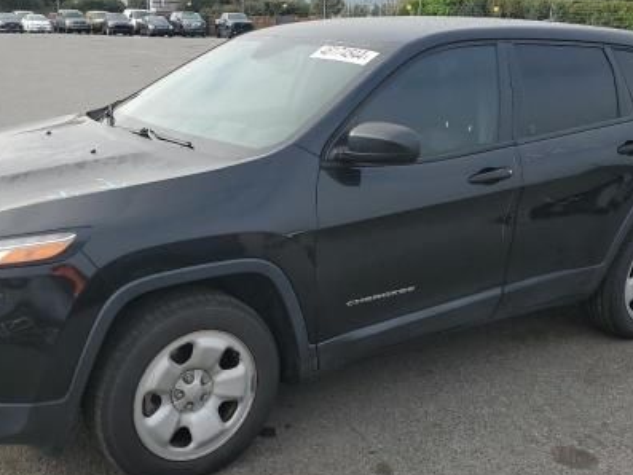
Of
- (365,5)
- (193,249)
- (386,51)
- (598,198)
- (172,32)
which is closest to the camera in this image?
(193,249)

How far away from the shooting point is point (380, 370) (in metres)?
3.98

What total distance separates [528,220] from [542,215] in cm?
10

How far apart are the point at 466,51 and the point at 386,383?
1.62m

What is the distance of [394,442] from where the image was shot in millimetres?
3315

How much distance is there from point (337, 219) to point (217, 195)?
52 cm

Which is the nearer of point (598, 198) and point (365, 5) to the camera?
point (598, 198)

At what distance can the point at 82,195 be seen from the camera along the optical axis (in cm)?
268

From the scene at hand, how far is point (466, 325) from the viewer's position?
12.2 feet

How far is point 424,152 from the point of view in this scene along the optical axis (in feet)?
11.3

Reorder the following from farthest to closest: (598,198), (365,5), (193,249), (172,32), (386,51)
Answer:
(365,5) > (172,32) > (598,198) > (386,51) > (193,249)

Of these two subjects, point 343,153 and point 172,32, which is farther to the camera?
point 172,32

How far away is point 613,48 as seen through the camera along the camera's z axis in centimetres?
437

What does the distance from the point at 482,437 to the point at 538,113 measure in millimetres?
1575

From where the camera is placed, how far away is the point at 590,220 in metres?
4.07

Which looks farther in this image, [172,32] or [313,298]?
[172,32]

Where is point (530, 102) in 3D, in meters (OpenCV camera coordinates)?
(1.02, -0.64, 3.84)

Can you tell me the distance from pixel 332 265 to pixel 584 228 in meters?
1.61

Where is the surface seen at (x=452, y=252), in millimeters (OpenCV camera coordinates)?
(598, 68, 3502)

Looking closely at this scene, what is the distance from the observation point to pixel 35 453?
304 cm

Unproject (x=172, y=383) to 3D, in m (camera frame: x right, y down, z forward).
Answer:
(-0.52, 0.53, 2.78)

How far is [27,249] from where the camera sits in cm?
246

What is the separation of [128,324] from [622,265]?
2.84 meters
